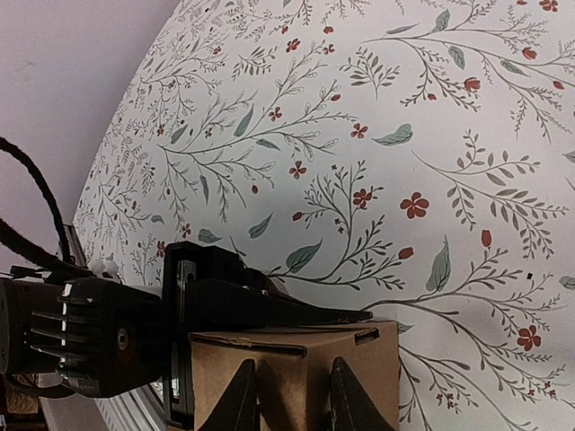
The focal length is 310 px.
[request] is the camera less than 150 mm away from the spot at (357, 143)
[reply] No
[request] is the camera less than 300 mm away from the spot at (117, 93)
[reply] No
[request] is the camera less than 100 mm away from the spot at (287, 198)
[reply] No
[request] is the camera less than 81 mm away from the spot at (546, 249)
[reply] No
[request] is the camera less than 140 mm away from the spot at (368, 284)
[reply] No
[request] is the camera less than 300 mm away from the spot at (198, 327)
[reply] Yes
